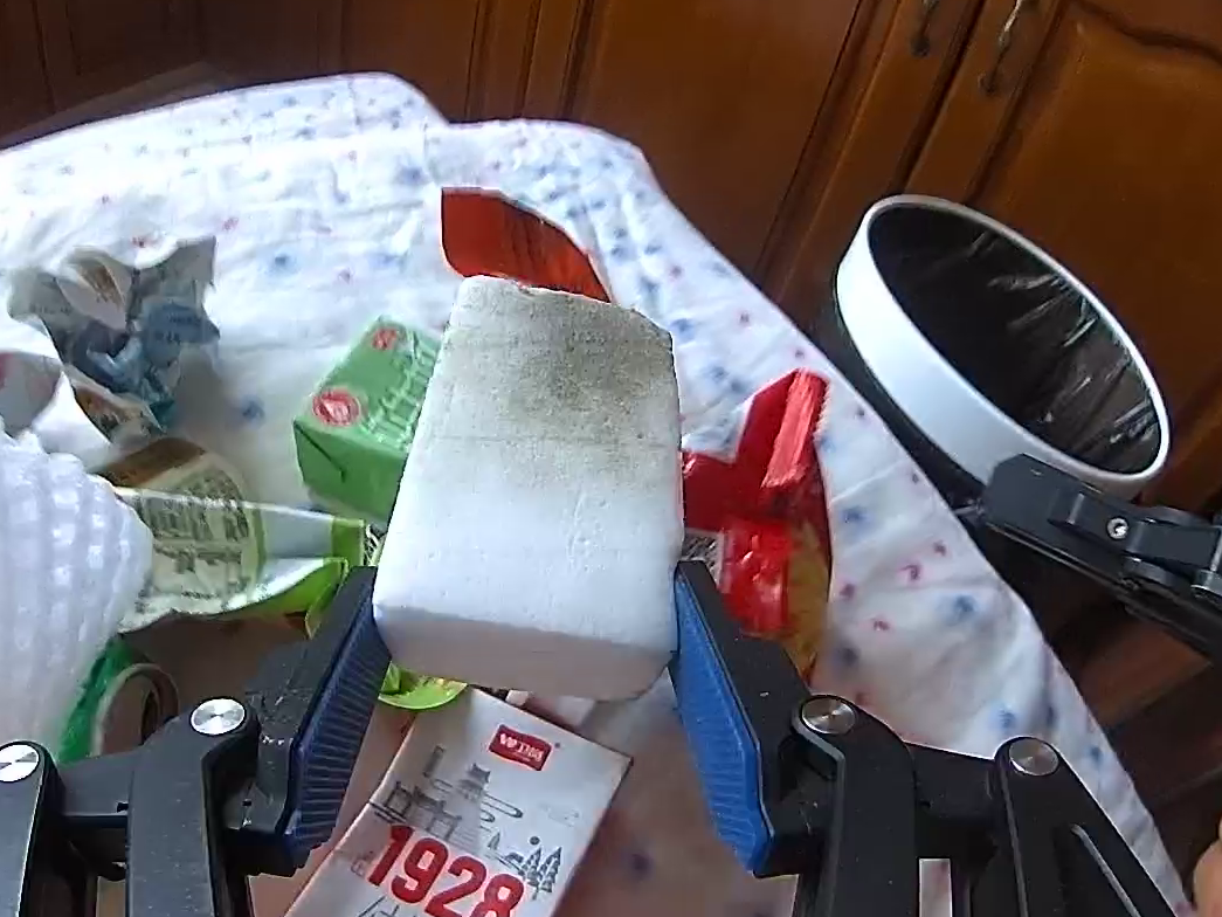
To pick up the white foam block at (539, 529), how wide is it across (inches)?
I'd estimate 1.9 inches.
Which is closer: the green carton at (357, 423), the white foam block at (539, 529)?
The white foam block.
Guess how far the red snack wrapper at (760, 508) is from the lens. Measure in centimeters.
Maybe 16.5 centimeters.
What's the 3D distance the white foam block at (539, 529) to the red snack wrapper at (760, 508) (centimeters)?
Looks like 7.4 centimeters.
